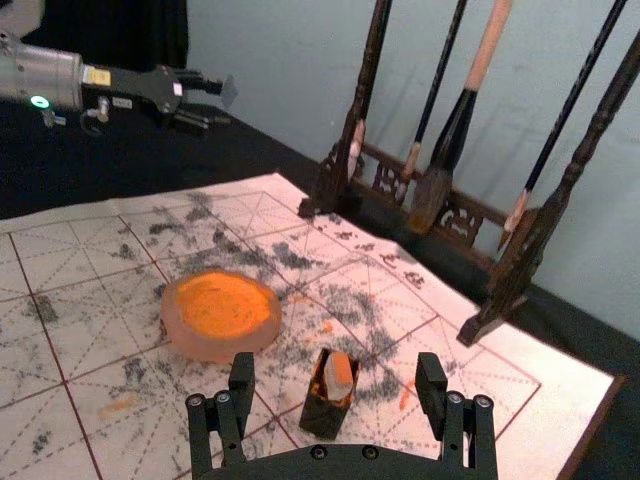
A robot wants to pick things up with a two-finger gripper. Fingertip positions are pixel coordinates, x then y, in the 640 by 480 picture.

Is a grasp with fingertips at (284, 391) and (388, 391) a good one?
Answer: Yes

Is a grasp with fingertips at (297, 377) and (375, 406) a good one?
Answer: Yes

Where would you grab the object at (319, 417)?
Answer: [[288, 411], [374, 373]]

